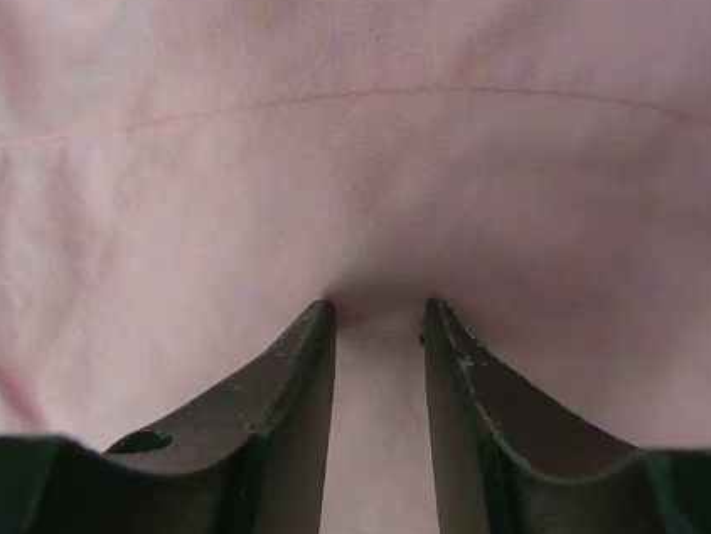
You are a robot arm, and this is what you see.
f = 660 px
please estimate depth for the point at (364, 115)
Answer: Roughly 13.5 centimeters from the viewpoint.
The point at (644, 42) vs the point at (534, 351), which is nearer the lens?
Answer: It's the point at (644, 42).
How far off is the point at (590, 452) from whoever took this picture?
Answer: Close to 7.0 centimeters.
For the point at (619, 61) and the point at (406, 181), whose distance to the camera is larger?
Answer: I think the point at (406, 181).
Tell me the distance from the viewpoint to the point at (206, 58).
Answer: 14.2 centimeters, roughly.
